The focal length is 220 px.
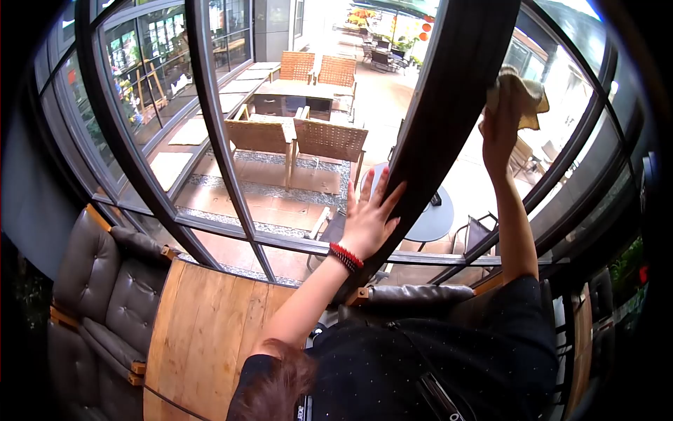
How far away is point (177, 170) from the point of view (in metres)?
1.395

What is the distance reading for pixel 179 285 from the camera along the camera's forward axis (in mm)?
669

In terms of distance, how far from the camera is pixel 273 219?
6.070 ft

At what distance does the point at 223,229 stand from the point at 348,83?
3.405 metres

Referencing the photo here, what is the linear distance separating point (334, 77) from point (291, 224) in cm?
271.5

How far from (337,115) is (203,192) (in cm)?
214.4

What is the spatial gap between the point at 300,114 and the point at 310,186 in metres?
0.715

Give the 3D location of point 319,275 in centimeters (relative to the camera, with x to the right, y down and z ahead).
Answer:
(-1.3, 10.6, 32.5)

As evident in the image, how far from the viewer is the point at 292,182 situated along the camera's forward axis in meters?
2.131

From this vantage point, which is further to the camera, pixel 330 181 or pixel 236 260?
pixel 330 181

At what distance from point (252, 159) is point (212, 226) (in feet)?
5.814

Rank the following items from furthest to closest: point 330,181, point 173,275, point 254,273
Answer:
1. point 330,181
2. point 254,273
3. point 173,275

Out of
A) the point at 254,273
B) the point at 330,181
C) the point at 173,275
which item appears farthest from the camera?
the point at 330,181

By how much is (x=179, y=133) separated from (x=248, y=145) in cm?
77.7

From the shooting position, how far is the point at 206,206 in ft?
5.903

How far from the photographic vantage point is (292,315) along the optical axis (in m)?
0.294

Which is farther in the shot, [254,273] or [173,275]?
[254,273]

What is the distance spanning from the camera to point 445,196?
1558mm

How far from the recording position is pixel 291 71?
9.897 ft

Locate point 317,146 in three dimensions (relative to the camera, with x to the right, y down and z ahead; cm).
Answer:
(-9.4, -53.9, 187.0)

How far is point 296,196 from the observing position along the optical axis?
2.032 metres

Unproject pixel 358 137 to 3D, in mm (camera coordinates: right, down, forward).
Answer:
(239, -540, 1603)
